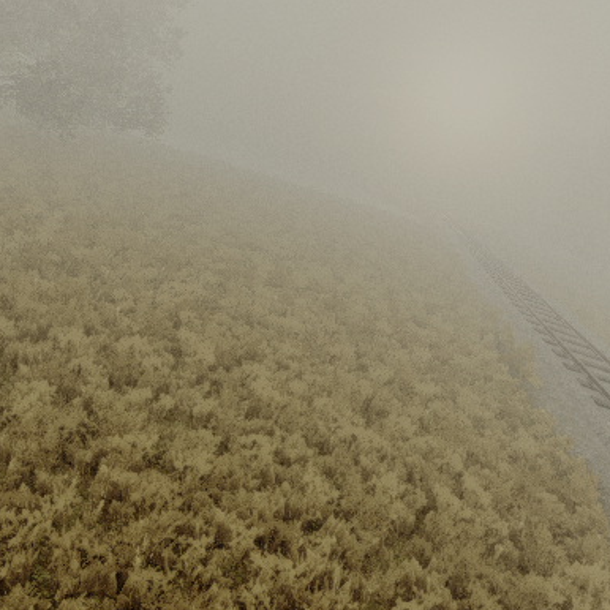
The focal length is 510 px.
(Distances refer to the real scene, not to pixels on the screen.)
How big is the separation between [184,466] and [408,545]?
329cm

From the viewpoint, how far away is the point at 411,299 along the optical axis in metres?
19.0

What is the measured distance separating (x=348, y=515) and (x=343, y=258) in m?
16.3

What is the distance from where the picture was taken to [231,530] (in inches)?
253

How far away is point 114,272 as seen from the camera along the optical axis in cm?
1286

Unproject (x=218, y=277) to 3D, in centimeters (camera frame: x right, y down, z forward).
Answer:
(-258, -89, 1512)

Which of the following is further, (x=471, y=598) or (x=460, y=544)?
(x=460, y=544)

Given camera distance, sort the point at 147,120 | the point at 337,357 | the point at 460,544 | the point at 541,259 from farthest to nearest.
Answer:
the point at 541,259 → the point at 147,120 → the point at 337,357 → the point at 460,544

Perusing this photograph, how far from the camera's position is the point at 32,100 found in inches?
969

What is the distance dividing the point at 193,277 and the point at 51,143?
19259 millimetres

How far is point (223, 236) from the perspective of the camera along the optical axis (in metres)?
20.1

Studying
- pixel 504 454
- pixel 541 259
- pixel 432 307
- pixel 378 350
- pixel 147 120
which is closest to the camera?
pixel 504 454

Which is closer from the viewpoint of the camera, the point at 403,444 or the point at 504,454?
the point at 403,444

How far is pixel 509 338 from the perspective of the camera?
1700 centimetres

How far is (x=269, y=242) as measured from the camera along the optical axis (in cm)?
2107

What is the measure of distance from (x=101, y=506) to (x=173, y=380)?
3.15 meters

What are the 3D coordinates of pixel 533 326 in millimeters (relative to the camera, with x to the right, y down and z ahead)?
(8887, 730, 19993)

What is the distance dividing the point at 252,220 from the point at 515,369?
14082 millimetres

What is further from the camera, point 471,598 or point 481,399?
point 481,399

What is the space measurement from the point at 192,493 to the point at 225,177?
32.7m
